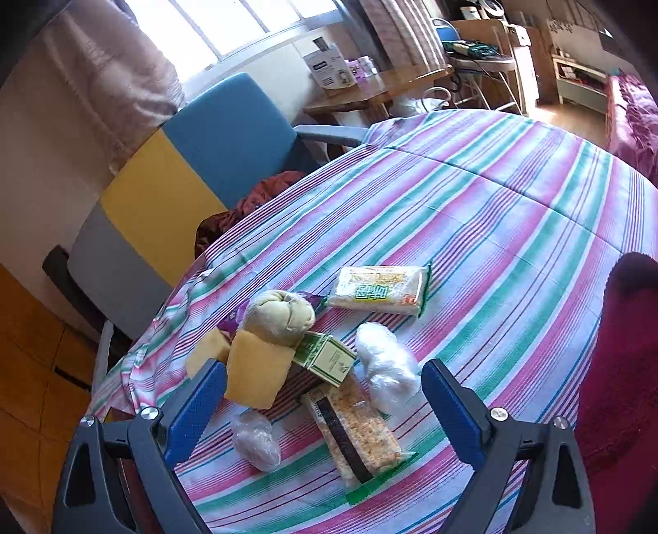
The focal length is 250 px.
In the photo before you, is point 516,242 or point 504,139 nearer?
point 516,242

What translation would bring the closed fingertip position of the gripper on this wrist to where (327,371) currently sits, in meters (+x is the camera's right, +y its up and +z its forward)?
(0.002, -0.026, 0.048)

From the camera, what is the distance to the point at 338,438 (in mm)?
162

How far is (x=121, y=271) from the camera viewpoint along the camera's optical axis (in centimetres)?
78.1

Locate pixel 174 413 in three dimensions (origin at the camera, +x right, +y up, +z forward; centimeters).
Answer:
(-5.1, -4.3, 6.7)

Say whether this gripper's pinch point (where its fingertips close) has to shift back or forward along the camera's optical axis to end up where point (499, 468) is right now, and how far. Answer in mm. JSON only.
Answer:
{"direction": "back", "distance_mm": 89}

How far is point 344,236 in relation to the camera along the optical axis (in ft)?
1.085

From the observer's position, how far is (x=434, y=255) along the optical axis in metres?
0.247

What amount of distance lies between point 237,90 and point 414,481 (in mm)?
1084

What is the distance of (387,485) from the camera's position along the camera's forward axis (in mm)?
141

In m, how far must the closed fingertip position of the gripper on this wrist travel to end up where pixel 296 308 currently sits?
0.079

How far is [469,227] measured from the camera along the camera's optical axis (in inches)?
9.51

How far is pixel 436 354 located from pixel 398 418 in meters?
0.061

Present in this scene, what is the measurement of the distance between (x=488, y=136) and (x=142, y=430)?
531 mm

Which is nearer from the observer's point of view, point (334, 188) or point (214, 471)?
point (214, 471)

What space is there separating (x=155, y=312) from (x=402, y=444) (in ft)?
3.553

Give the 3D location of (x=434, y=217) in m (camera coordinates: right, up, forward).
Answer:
(0.133, 0.084, 0.275)

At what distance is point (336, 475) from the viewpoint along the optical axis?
0.538 feet

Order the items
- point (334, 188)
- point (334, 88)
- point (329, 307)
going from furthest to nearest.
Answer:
point (334, 88) → point (334, 188) → point (329, 307)

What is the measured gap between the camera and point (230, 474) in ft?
0.654

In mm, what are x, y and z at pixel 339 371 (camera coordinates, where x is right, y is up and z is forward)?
(12, -63, 180)

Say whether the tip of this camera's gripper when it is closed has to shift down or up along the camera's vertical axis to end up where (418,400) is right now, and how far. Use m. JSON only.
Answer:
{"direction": "down", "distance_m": 0.053}

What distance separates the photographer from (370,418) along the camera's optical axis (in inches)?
6.49

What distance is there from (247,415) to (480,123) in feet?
1.960

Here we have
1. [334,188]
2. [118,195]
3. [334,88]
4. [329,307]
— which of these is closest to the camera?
[329,307]

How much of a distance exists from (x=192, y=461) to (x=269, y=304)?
9.25 inches

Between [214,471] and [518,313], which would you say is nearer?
[518,313]
